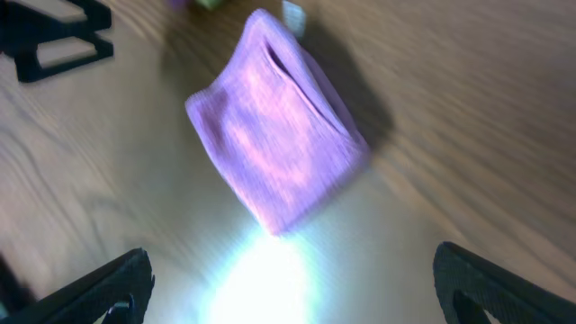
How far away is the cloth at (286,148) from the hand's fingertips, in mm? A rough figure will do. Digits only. 141
